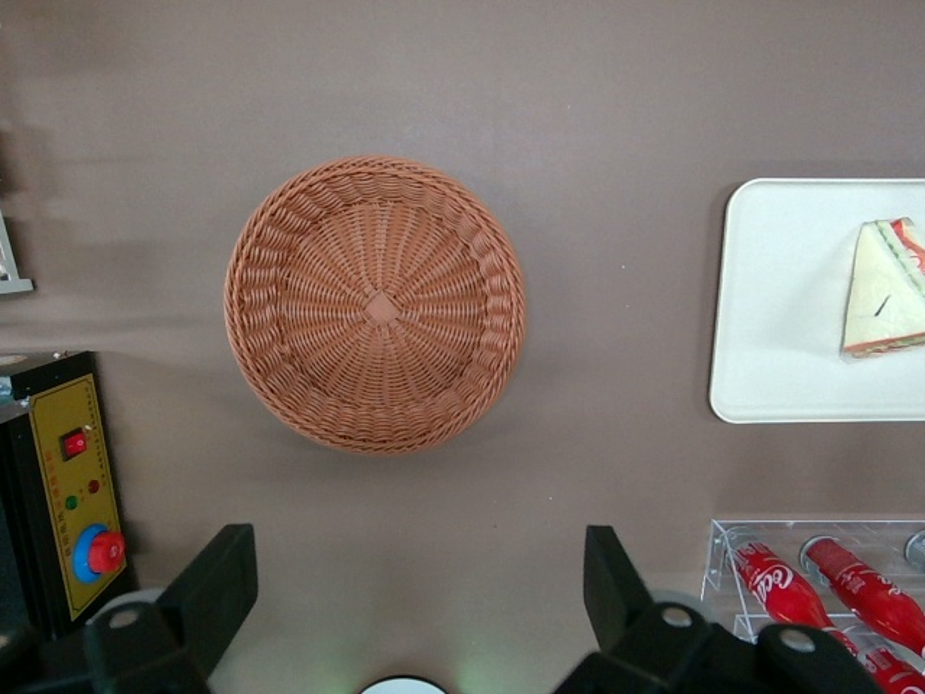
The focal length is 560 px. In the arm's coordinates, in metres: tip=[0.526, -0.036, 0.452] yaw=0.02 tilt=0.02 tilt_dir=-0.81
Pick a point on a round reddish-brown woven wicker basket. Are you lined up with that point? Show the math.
Round reddish-brown woven wicker basket: pixel (373, 285)
Spot straight below the gripper: (446, 329)
Gap right in the image: about -0.075 m
Gap up in the image: about 0.047 m
Image right, in the arm's axes = (cos(yaw), sin(yaw)) = (cos(0.02), sin(0.02)) = (1.000, 0.020)
Image up, in the arm's axes = (-sin(yaw), cos(yaw)) = (-0.020, 1.000)
Move = gap right * image right + gap up * image up = -0.075 * (1.000, 0.020) + 0.047 * (-0.020, 1.000) = (-0.076, 0.045) m
Target = tip + move = (0.526, -0.036) + (-0.076, 0.045) = (0.450, 0.009) m
Distance to move = sqrt((-0.076)^2 + 0.045^2) = 0.088 m
Lined up (within 0.02 m)? 0.088 >= 0.02, so no
